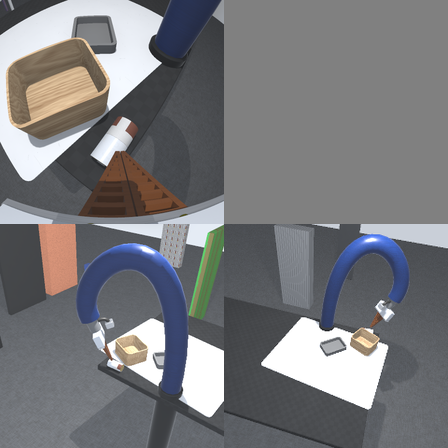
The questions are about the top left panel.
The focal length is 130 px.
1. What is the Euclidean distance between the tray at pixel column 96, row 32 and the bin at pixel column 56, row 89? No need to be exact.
Somewhere around 16 centimetres.
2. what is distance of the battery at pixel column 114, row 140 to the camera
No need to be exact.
That's 15 centimetres.
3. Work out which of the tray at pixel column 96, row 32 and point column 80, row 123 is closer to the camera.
Point column 80, row 123 sits closer.
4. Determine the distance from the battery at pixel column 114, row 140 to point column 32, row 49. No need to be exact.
That's roughly 26 centimetres.
